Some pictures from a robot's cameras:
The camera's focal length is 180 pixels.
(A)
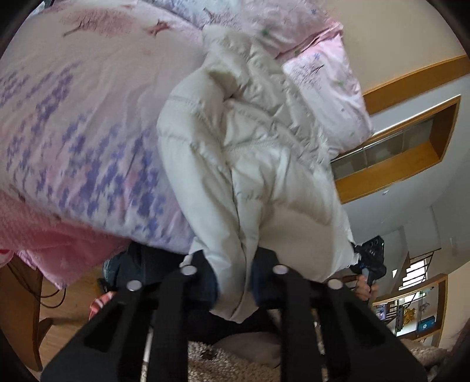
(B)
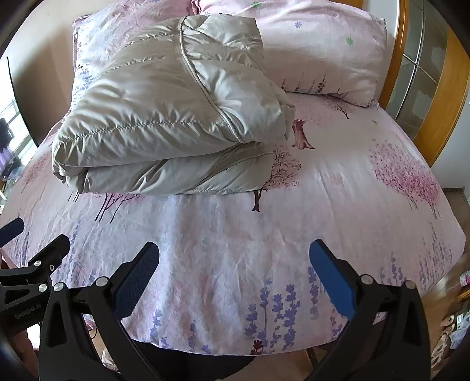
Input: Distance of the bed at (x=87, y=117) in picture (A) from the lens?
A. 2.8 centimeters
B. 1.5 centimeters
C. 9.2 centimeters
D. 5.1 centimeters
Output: C
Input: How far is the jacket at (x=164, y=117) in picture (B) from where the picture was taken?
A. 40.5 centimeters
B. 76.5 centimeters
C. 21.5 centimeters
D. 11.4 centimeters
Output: D
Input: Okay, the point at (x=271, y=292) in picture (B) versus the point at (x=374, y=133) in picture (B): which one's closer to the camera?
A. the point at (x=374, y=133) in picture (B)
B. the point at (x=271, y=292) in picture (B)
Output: B
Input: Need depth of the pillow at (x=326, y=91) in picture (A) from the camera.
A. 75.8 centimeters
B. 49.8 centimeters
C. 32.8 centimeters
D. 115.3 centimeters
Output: B
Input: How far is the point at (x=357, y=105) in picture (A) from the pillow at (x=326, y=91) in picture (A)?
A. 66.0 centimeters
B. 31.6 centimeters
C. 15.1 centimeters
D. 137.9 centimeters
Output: C
